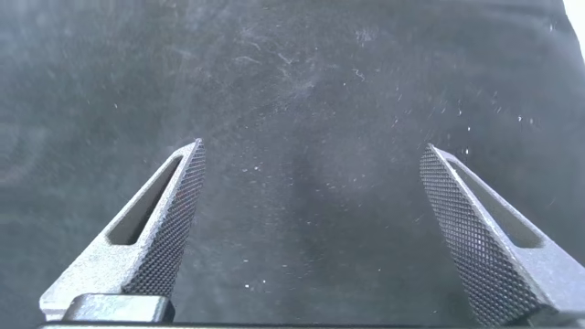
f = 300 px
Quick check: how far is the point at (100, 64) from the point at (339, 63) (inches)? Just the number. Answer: 7.8
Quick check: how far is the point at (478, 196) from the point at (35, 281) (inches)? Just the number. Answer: 9.4
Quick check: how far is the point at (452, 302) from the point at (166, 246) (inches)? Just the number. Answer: 6.8
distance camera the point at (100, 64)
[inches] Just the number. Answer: 9.6
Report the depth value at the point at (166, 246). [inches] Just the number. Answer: 3.6
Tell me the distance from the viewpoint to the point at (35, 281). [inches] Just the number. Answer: 7.0
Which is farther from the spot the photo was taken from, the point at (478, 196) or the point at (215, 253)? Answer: point at (215, 253)
